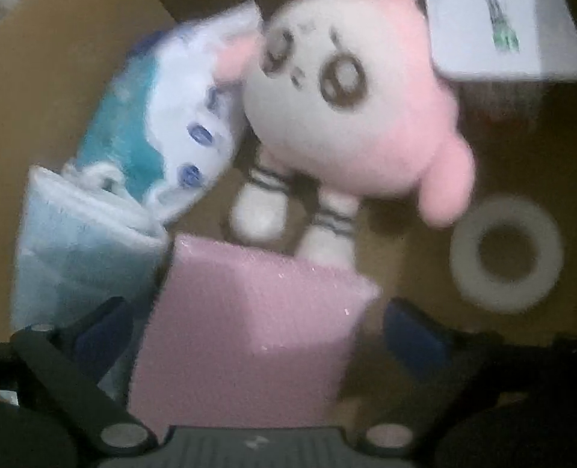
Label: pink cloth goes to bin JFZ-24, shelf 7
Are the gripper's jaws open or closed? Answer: Open
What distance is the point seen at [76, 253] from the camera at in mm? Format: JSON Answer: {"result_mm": 154}
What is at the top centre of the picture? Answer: It is a plush doll with a pale face and big brown eyes.
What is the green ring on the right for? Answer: The ring on the right is white, not green, and its use isn't clear from the photo.
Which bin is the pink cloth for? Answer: Bin JFZ-24
